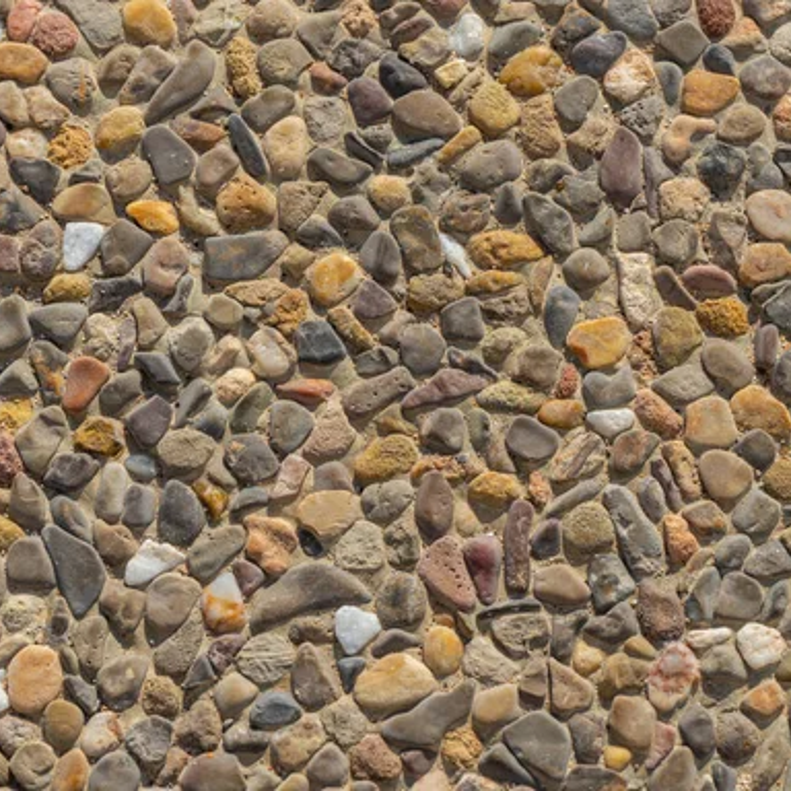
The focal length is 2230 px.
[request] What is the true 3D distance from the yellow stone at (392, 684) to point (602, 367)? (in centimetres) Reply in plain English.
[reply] Approximately 12.2 centimeters.
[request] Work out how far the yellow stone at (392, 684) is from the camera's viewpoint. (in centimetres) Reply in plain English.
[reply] It's roughly 70.6 centimeters from the lens.
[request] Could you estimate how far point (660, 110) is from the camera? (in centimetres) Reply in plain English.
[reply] The camera is 72.9 centimeters from point (660, 110).
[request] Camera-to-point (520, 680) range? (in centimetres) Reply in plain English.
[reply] The camera is 70.9 centimeters from point (520, 680).
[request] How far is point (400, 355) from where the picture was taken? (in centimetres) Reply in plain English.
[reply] It's 71.8 centimeters away.
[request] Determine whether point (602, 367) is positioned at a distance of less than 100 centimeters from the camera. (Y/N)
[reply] Y
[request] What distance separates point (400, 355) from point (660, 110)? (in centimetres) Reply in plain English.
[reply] I get 11.7 centimeters.
